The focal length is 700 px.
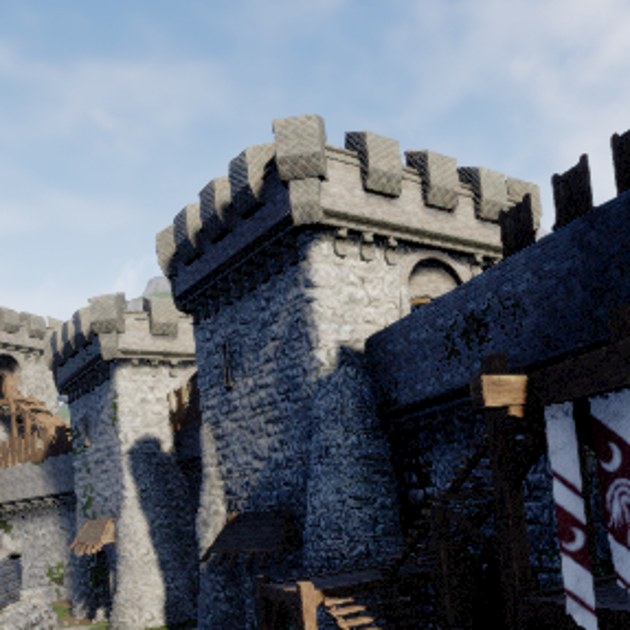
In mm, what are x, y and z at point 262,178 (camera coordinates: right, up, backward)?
(-1436, 4183, -24947)

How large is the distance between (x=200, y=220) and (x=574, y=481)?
22.4m

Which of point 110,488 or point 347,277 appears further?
point 110,488

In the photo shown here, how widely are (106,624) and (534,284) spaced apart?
111 feet

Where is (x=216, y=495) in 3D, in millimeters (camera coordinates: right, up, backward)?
(-3758, -7146, -27992)

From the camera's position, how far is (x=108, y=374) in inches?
1579

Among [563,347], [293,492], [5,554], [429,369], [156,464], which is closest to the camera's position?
[563,347]

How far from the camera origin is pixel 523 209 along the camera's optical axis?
17.3m

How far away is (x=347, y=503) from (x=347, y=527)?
2.38ft

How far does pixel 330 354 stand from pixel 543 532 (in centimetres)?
945

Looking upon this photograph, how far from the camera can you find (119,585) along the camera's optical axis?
121ft

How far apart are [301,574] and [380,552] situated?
374cm

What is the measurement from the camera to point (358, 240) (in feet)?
79.2

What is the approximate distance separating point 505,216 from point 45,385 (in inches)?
2201

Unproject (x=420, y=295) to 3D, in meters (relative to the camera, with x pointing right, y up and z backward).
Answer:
(3.85, 0.63, -25.31)

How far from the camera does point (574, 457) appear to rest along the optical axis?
7166 mm

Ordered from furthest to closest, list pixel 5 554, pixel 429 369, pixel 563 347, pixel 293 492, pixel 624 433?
pixel 293 492 > pixel 429 369 > pixel 5 554 > pixel 563 347 > pixel 624 433

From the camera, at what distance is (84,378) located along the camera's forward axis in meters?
43.5

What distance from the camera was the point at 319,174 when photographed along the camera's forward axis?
75.3 ft

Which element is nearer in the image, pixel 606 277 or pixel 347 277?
pixel 606 277

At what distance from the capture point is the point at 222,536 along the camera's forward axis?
26.3 metres

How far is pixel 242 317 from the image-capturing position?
2709cm

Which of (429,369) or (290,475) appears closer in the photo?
(429,369)
